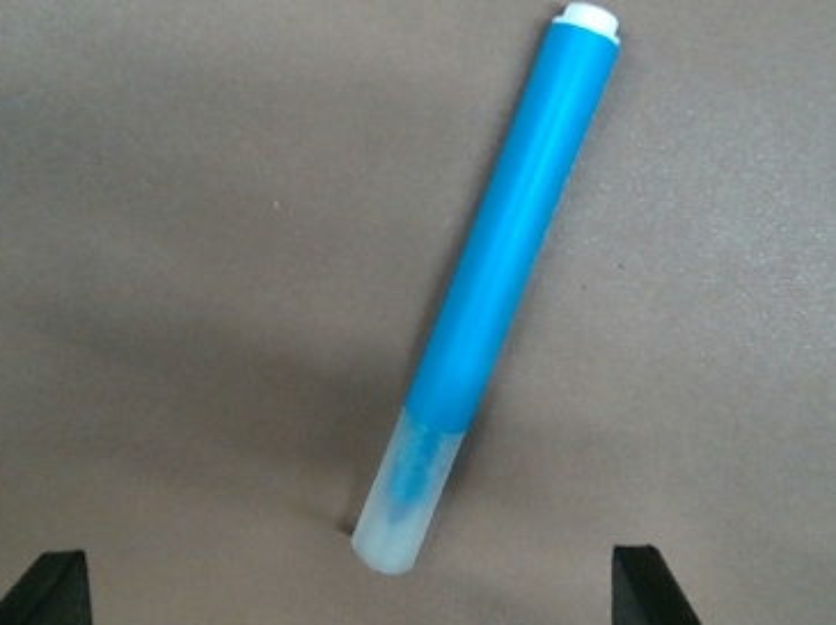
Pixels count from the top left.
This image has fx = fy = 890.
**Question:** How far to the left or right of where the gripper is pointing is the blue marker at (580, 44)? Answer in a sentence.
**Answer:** The left/right gap between the gripper fingers and the blue marker at (580, 44) measures 1.8in right.

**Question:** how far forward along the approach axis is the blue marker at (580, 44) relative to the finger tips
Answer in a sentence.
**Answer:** Projected onto the approach axis, the distance from the fingertips to the blue marker at (580, 44) comes to 1.3in.

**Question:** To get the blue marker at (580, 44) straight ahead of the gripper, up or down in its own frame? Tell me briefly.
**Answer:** Go up.

